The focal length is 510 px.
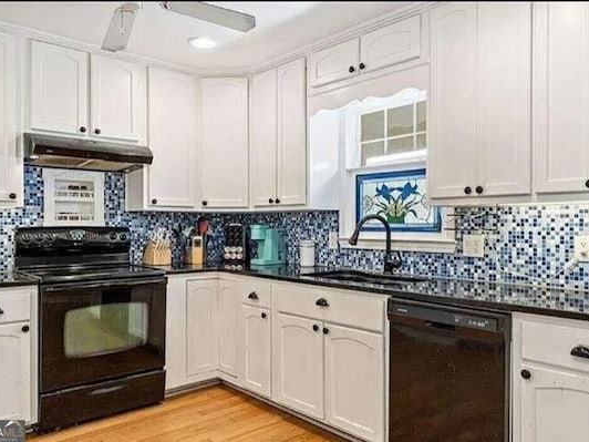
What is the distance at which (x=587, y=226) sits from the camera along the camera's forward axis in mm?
1954

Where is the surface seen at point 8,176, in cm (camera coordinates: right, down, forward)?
(-137, -21, 248)

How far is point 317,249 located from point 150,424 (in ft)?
4.41

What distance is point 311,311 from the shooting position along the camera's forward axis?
2454 millimetres

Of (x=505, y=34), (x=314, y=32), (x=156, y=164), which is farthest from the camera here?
(x=156, y=164)

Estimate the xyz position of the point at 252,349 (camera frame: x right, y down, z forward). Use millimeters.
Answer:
(-232, 721, 2853)

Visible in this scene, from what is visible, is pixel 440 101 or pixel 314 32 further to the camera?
pixel 440 101

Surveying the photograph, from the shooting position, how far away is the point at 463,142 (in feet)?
3.96

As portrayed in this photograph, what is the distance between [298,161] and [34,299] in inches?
60.0

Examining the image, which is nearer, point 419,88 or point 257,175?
point 419,88

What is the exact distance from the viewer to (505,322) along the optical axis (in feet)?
5.60

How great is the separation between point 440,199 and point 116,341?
1.82 m

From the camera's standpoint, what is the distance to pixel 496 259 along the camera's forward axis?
2243mm

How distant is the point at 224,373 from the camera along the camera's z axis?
3098mm

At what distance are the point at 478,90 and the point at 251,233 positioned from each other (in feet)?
6.66

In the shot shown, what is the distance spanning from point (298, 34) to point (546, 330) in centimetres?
122

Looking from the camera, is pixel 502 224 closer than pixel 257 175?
Yes

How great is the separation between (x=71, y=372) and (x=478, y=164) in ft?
7.15

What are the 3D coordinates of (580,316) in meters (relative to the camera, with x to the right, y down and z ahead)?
(0.88, 0.29, 1.53)

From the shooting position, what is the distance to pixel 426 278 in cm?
247

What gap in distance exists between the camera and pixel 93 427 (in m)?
2.57

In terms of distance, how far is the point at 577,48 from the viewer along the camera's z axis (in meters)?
1.13

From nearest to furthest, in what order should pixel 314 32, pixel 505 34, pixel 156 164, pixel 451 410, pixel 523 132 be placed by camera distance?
pixel 505 34 < pixel 314 32 < pixel 523 132 < pixel 451 410 < pixel 156 164
